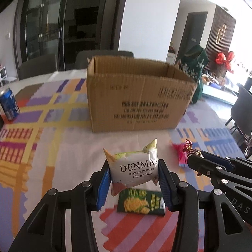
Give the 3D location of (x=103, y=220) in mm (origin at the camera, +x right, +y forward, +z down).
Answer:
(-42, 152, 159)

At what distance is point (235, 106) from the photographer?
954 millimetres

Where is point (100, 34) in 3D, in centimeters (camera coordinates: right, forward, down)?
(-35.6, 119.6, -120.0)

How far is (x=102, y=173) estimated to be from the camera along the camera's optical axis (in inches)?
3.73

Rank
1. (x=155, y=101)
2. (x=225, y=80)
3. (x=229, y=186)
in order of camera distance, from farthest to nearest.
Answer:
(x=225, y=80)
(x=155, y=101)
(x=229, y=186)

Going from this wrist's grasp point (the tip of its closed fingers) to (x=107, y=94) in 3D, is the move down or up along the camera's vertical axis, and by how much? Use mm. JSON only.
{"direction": "up", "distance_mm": 98}

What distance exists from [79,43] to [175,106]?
3.416m

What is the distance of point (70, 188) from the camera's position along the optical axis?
7.31 inches

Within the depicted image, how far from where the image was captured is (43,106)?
0.352 meters

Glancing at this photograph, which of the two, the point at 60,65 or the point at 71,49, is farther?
the point at 71,49

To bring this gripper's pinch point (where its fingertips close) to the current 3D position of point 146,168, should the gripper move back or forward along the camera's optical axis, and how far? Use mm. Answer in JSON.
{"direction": "back", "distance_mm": 28}

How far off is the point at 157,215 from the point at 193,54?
536 millimetres

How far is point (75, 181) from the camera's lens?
0.197 metres

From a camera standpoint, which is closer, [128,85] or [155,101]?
[128,85]

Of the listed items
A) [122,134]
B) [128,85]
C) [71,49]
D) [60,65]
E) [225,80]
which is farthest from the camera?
[71,49]

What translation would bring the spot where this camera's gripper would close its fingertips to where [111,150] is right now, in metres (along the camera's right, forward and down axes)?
(-0.042, 0.130, 0.013)

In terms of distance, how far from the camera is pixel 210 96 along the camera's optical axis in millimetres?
2072

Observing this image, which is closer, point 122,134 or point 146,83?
point 146,83

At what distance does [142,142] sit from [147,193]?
12.4cm

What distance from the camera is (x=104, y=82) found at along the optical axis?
0.194 metres

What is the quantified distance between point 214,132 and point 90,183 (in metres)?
0.427

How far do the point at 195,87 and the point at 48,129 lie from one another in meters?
0.382

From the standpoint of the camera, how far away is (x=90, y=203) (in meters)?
0.063

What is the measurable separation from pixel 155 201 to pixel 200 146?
215 mm

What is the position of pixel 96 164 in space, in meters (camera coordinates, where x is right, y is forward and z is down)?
(-0.061, 0.230, 0.079)

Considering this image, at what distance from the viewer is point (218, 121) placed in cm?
38.9

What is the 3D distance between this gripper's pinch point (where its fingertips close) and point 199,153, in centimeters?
9.5
